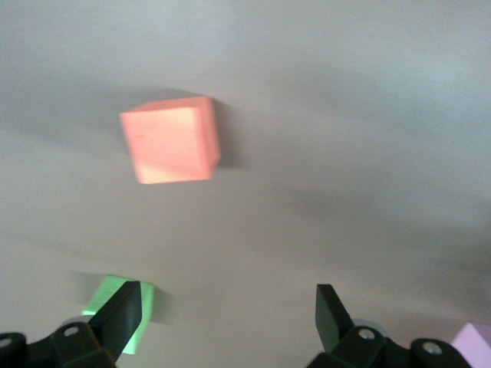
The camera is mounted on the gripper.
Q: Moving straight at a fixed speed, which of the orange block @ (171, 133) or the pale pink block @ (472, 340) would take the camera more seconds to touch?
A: the pale pink block
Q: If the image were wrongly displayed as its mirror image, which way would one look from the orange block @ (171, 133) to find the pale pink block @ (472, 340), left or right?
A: left
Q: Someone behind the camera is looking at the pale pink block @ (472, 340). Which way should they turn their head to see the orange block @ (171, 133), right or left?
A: left
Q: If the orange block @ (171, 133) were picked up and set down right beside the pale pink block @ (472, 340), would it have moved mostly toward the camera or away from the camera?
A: away from the camera
